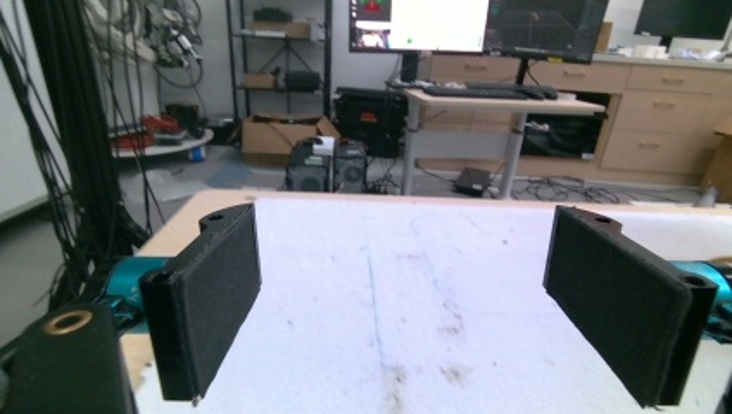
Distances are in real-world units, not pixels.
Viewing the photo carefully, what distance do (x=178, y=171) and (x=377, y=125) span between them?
4.679 ft

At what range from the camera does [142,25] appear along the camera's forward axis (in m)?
2.422

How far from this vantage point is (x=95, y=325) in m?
0.057

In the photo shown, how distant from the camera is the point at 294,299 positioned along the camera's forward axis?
28.9cm

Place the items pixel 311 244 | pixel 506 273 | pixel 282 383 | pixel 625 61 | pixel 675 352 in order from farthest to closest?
pixel 625 61, pixel 311 244, pixel 506 273, pixel 282 383, pixel 675 352

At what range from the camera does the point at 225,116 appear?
3180 millimetres

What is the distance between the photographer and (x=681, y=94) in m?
2.535

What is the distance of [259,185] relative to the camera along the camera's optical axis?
89.56 inches

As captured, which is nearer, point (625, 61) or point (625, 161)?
point (625, 61)

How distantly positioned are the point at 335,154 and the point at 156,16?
176.6cm

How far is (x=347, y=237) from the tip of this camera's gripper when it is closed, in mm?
275

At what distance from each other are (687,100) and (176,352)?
3.429 metres

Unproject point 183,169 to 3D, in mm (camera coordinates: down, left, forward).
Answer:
(-245, 1198, 2455)

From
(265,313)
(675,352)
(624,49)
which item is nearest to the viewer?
(675,352)

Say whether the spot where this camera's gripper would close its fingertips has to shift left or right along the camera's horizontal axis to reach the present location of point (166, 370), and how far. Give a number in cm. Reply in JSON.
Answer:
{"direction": "left", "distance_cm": 4.6}

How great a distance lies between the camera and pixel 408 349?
0.248m

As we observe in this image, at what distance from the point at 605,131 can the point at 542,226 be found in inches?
109.04

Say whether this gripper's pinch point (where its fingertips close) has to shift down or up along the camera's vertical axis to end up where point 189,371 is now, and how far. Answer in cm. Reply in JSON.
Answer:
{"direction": "down", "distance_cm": 2.3}

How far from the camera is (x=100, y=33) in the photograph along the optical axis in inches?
86.03

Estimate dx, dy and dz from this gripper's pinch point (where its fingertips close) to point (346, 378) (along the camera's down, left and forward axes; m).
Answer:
(0.095, 0.022, 0.110)

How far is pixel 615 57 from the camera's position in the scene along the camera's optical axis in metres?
2.491

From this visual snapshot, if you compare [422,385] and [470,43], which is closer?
[422,385]

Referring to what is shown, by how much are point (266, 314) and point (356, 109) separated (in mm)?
2687

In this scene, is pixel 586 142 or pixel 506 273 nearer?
pixel 506 273

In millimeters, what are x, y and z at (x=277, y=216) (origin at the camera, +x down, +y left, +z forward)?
(10, 100, 420)

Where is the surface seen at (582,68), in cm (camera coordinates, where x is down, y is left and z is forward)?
(-94.2, -146.4, 251.7)

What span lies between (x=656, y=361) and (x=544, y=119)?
2.987m
